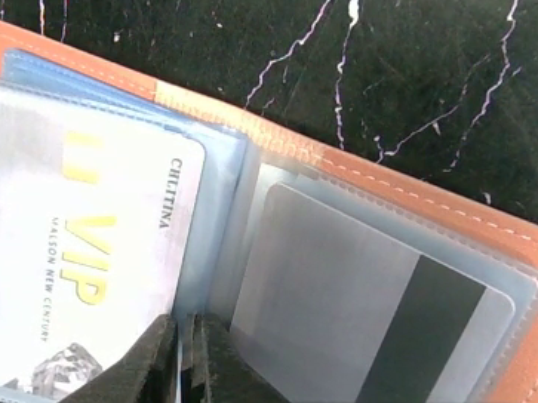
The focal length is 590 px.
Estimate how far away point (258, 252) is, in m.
0.13
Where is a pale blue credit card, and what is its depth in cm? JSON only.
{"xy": [25, 70], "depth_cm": 14.5}
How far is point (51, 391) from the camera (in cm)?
16.8
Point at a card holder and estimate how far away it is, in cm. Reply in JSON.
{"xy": [464, 262], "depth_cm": 10.9}
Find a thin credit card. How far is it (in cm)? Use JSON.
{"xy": [349, 319], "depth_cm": 12.3}
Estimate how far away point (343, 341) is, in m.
0.12
